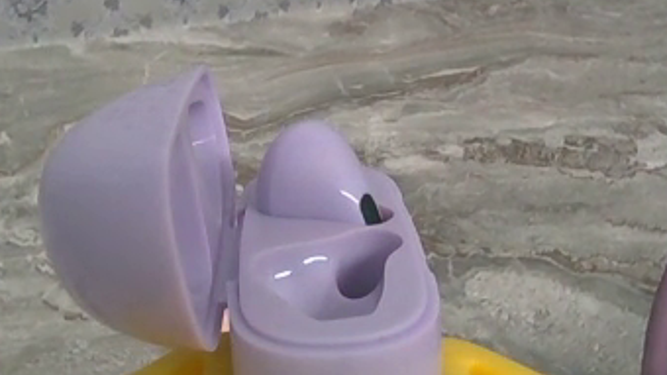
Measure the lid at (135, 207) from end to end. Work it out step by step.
Real size ≈ 2.5 cm
Endpoints: (122, 331), (149, 87)
Size in pixels = √((149 - 122)² + (331 - 87)²) = 245 px
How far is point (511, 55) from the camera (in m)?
0.602
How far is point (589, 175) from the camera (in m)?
0.487
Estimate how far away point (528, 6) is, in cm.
67.6
